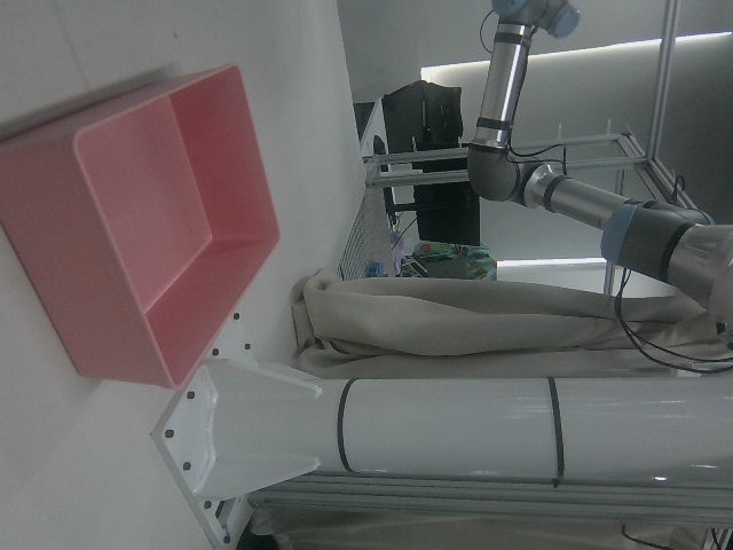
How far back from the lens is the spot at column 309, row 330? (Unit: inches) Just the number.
42.4
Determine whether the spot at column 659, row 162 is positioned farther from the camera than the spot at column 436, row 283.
yes
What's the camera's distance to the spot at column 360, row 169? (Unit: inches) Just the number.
69.4
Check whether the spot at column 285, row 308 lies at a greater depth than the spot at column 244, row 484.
yes
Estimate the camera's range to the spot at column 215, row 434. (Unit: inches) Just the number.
27.4
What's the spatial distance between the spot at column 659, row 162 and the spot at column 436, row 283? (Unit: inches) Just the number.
37.5
